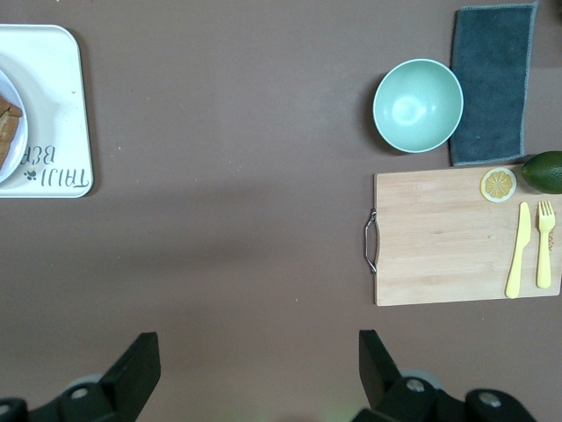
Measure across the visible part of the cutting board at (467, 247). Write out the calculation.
Real size: about 23.5 cm
Edges: (463, 168), (471, 300)
Apparent size = sqrt((471 - 463)^2 + (300 - 168)^2) = 132 px
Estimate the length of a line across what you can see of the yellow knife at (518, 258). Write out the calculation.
Real size: about 16.6 cm
Edges: (512, 298), (527, 205)
Apparent size = sqrt((527 - 512)^2 + (298 - 205)^2) = 94 px
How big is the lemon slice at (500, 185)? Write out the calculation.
Real size: about 5.8 cm
Edges: (480, 185), (515, 185)
Apparent size = 515 - 480 = 35 px
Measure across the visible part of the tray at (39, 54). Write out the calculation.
Real size: about 26.9 cm
Edges: (46, 25), (46, 197)
Apparent size = 197 - 25 = 172 px
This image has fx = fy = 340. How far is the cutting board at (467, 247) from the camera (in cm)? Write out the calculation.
Distance = focal length * real size / apparent size = 340 * 23.5 / 132 = 60.5 cm
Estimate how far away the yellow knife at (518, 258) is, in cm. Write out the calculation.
Distance = focal length * real size / apparent size = 340 * 16.6 / 94 = 60.0 cm
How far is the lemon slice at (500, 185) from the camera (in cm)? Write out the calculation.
Distance = focal length * real size / apparent size = 340 * 5.8 / 35 = 56.3 cm
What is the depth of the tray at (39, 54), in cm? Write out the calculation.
Distance = focal length * real size / apparent size = 340 * 26.9 / 172 = 53.2 cm
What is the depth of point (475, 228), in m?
0.572
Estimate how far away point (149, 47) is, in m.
0.526
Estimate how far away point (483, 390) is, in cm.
10.1
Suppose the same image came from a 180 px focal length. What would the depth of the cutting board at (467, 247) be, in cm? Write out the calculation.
Distance = focal length * real size / apparent size = 180 * 23.5 / 132 = 32.0 cm
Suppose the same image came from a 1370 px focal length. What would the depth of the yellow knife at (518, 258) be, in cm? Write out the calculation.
Distance = focal length * real size / apparent size = 1370 * 16.6 / 94 = 241.9 cm
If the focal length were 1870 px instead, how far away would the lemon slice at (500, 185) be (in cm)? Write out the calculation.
Distance = focal length * real size / apparent size = 1870 * 5.8 / 35 = 309.9 cm
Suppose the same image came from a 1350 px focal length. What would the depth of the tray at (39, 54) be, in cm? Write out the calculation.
Distance = focal length * real size / apparent size = 1350 * 26.9 / 172 = 211.1 cm
